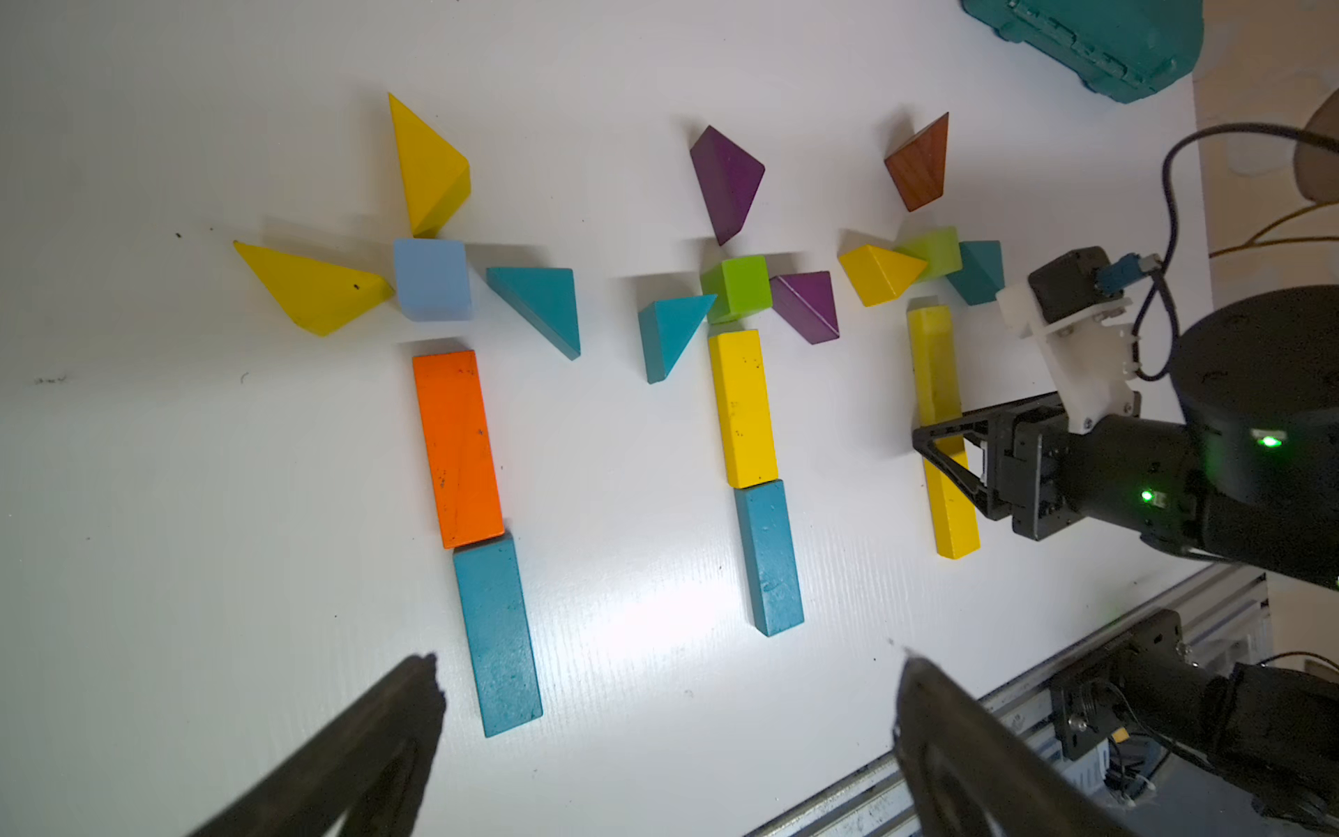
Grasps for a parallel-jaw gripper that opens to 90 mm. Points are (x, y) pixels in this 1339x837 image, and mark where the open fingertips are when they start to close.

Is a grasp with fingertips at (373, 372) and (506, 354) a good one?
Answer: No

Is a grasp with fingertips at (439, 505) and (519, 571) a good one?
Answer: No

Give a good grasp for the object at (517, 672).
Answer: [[425, 555], [531, 524]]

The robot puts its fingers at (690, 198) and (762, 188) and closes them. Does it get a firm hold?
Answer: Yes

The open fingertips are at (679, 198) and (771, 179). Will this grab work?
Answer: Yes

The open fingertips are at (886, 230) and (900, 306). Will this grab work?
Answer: Yes

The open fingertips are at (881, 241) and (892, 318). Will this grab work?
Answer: Yes

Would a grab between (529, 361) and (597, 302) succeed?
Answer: Yes

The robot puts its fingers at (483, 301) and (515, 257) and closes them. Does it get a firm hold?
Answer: No

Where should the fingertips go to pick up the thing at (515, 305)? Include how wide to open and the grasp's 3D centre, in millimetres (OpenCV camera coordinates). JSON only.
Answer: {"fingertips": [[517, 340], [577, 267]], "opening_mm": 50, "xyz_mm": [-65, -57, 253]}

